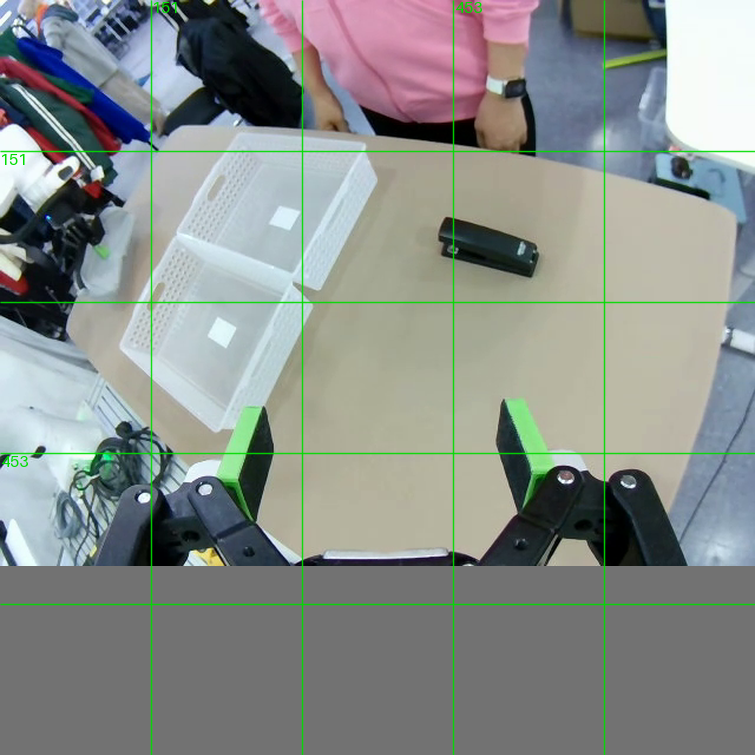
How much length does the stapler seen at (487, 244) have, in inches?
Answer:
4.6 inches.
